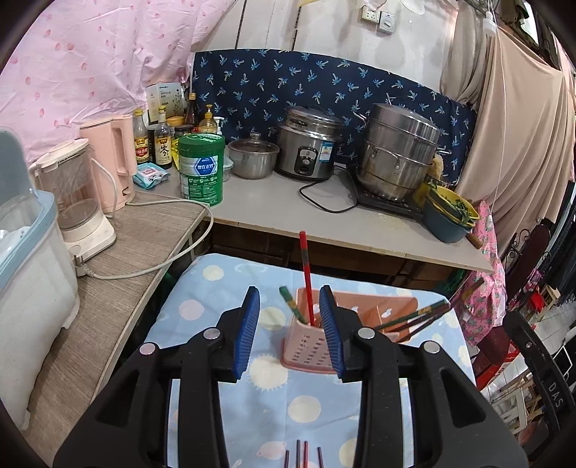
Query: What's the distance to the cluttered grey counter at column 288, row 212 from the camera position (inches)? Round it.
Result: about 25 in
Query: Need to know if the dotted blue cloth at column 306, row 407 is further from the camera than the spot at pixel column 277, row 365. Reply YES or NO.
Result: NO
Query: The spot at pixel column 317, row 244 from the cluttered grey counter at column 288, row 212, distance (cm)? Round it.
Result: about 15 cm
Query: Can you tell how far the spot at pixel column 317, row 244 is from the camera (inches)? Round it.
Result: about 27 in
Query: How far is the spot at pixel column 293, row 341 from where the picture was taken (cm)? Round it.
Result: about 27 cm
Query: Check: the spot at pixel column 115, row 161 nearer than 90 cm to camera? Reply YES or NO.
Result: YES
